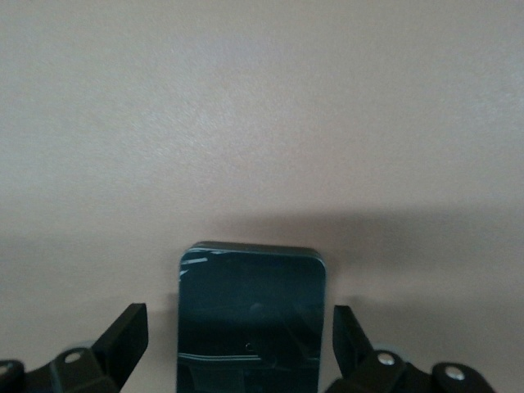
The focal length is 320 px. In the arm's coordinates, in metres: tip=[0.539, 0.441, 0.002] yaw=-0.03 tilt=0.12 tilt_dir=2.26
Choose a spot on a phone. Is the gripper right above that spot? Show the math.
Phone: at (251, 315)
Spot straight below the gripper: (243, 313)
Gap right in the picture ≈ 0.006 m
Gap up in the picture ≈ 0.001 m
Picture right, in the arm's axes = (cos(yaw), sin(yaw)) = (cos(-0.03), sin(-0.03)) = (1.000, -0.030)
Picture up, in the arm's axes = (-sin(yaw), cos(yaw)) = (0.030, 1.000)
Move = gap right · picture right + gap up · picture up = 0.006 · (1.000, -0.030) + 0.001 · (0.030, 1.000) = (0.006, 0.001) m
Target = tip + move = (0.539, 0.441) + (0.006, 0.001) = (0.545, 0.442) m
Length of the move = √(0.006² + 0.001²) = 0.006 m
Lined up (within 0.02 m)? 0.006 < 0.02, so yes
